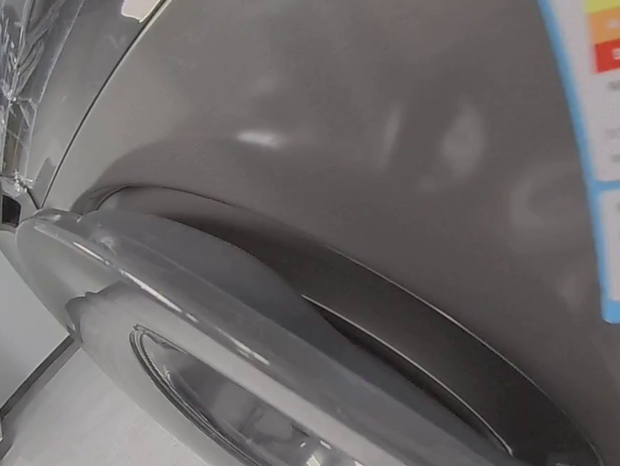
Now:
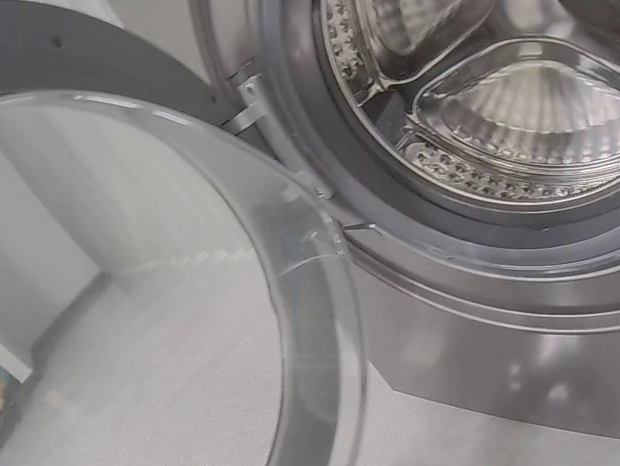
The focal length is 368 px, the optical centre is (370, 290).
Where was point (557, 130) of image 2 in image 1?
hidden
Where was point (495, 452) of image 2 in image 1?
out of view
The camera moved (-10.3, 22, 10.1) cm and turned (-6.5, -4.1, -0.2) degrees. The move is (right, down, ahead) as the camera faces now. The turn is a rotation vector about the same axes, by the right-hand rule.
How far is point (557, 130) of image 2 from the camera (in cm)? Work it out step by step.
Same point in image 1: hidden, so can't triangulate
Depth ≈ 42.8 cm
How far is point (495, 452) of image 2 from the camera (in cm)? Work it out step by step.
Same point in image 1: out of view, so can't triangulate
Depth ≈ 49.8 cm
